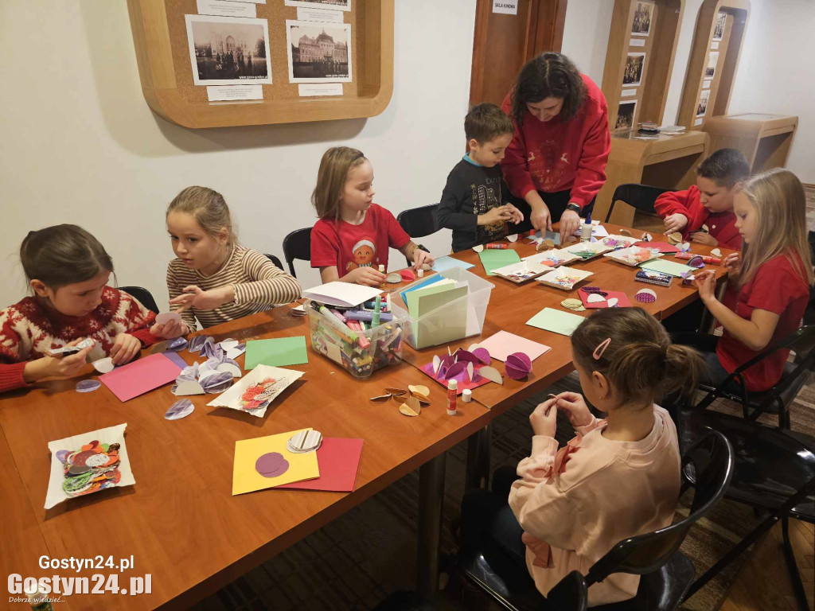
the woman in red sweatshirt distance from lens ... 2.35 metres
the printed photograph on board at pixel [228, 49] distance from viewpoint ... 2.33 metres
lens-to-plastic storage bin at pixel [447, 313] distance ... 1.49 metres
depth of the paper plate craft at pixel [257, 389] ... 1.33 metres
